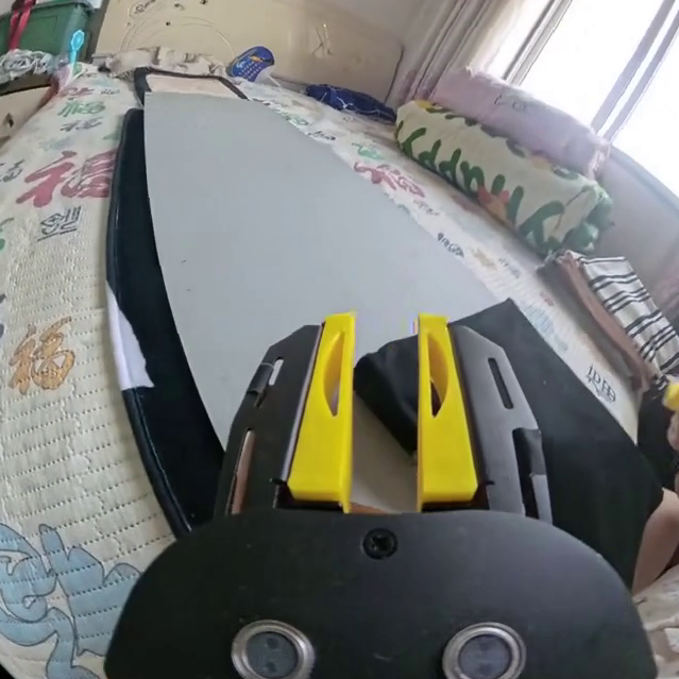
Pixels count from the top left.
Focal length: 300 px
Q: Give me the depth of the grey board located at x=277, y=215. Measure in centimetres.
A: About 74cm.
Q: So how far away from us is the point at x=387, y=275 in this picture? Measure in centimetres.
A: About 72cm.
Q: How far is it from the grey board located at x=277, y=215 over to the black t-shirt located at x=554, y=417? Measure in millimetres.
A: About 817mm.
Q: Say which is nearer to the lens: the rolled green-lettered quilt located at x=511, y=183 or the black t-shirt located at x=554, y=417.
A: The black t-shirt.
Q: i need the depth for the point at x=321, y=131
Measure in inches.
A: About 65in.
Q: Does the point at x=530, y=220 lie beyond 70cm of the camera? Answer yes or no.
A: Yes.
